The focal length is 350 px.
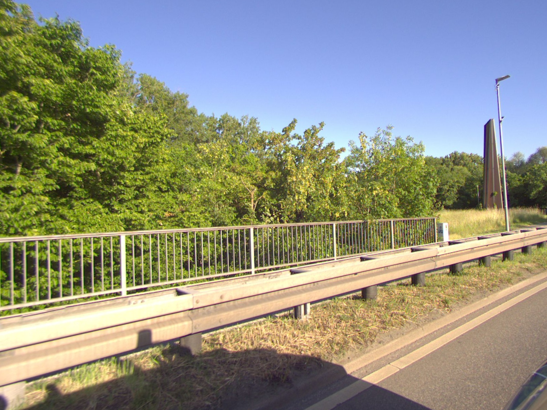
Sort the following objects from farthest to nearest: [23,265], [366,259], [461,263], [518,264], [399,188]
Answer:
1. [399,188]
2. [366,259]
3. [461,263]
4. [518,264]
5. [23,265]

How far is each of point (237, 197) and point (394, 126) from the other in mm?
7292

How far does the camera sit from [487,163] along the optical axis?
151 ft

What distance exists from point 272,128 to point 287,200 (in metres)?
5.10

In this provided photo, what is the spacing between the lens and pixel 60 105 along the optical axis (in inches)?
310

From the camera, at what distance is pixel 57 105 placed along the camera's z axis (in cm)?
782

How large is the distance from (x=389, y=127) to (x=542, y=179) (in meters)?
83.9

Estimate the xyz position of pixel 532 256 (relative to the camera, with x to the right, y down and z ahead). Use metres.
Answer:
(5.76, 1.10, 7.83)

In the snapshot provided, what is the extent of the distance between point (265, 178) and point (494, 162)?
40.5 meters

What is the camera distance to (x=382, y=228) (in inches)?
399

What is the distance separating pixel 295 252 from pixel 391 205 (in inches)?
127

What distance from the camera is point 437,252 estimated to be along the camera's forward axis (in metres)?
5.16

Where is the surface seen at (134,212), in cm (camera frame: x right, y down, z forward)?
(-429, 22, 1062)

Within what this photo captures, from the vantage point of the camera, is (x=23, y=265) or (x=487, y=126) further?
(x=487, y=126)

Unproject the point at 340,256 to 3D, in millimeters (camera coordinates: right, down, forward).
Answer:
(1693, 1257, 8796)

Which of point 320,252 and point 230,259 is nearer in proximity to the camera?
point 320,252

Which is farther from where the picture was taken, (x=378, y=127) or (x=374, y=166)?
(x=378, y=127)

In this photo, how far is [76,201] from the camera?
8.06 meters

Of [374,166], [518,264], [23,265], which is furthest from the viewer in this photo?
[374,166]

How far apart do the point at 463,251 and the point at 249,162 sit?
4943 cm

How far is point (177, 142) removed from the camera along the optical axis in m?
72.4

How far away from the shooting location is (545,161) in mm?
77426

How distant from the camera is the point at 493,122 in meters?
43.7
